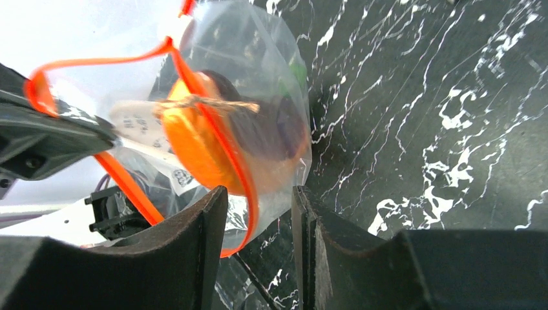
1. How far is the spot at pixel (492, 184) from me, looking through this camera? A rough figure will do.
25 cm.
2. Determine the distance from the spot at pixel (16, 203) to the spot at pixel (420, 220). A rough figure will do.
84 cm.
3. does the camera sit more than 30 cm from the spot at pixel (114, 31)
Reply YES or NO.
YES.
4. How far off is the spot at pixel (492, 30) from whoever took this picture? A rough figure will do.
26 cm.
